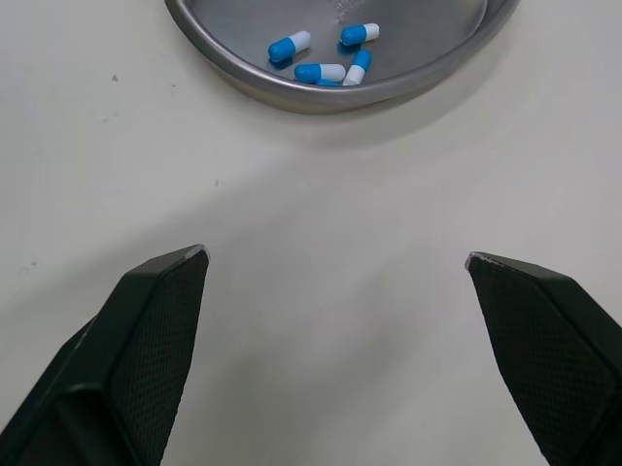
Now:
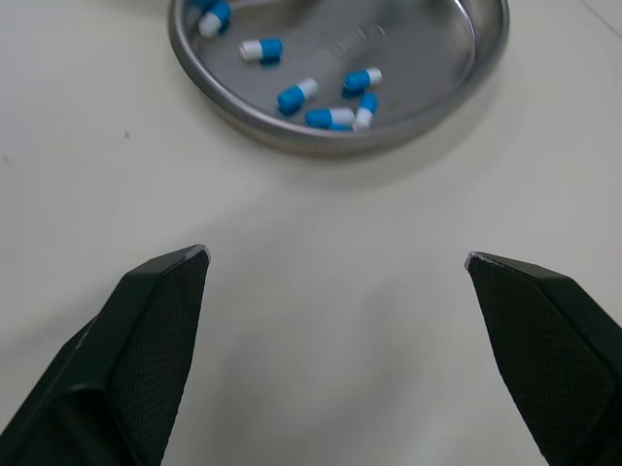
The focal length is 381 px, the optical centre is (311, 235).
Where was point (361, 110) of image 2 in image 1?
[353, 67]
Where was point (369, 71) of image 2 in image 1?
[366, 25]
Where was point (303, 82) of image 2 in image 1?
[296, 34]
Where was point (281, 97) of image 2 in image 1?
[272, 48]
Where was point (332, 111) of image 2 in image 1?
[323, 66]
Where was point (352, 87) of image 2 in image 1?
[347, 42]
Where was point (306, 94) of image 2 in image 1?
[298, 46]
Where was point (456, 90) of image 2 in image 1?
[452, 48]
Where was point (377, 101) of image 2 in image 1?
[372, 57]
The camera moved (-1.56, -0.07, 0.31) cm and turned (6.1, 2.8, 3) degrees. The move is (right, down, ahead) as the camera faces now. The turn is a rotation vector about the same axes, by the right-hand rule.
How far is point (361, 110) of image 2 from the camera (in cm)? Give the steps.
Match in image 1: (353, 67)
Lens distortion: small
With the camera's turn undone = (353, 67) rotated by (-6.1, -2.8, -3) degrees = (326, 113)
Parallax in x = 326 - 361 = -35 px
Pixels from centre = 326 - 311 = 15 px
Depth = (focal length * move right - pixels from centre * move ahead) / parallax = (381 * (-1.56) - 15 * 0.31) / (-35) = (-594.36 - 4.65) / (-35) = -599.01 / (-35) = 17.1 cm
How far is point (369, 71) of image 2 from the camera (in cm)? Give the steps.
Match in image 1: (366, 25)
Lens distortion: small
With the camera's turn undone = (366, 25) rotated by (-6.1, -2.8, -3) degrees = (335, 74)
Parallax in x = 335 - 369 = -34 px
Pixels from centre = 335 - 311 = 24 px
Depth = (focal length * move right - pixels from centre * move ahead) / parallax = (381 * (-1.56) - 24 * 0.31) / (-34) = (-594.36 - 7.44) / (-34) = -601.8 / (-34) = 17.7 cm
